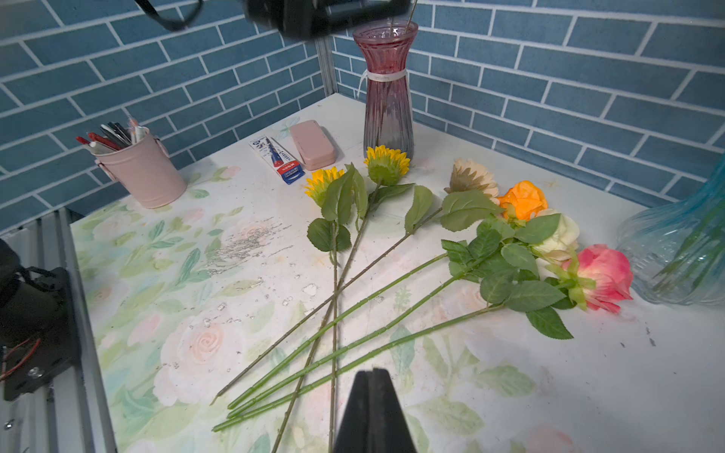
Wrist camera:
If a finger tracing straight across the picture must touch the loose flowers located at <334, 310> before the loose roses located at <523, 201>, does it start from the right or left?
left

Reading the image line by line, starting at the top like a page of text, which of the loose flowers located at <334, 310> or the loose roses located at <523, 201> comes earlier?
the loose roses

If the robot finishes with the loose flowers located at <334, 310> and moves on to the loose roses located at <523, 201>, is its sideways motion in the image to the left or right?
right

